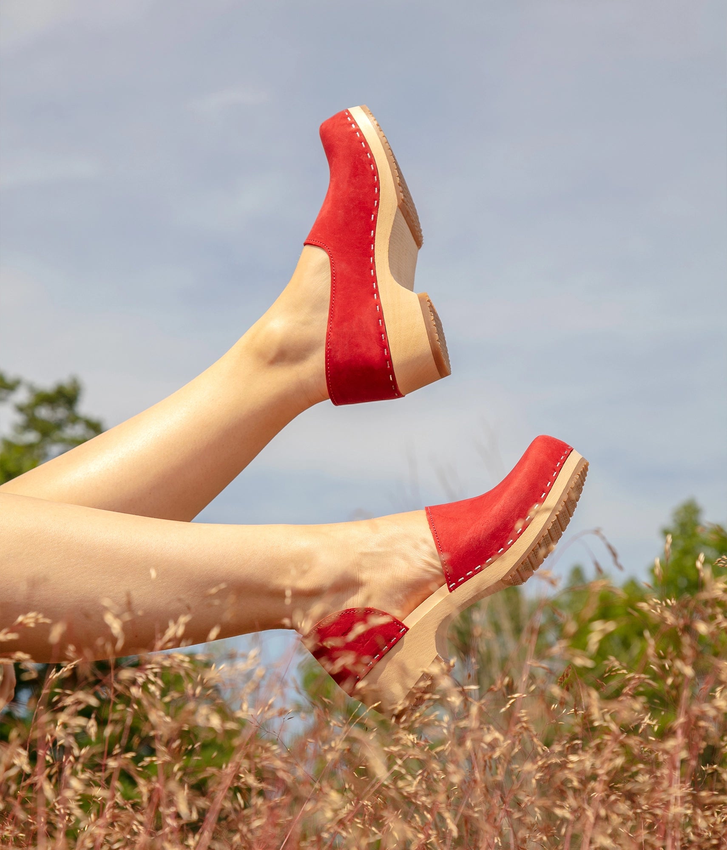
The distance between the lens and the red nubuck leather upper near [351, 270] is 38.6 in.
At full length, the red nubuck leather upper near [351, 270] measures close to 9.3 in.
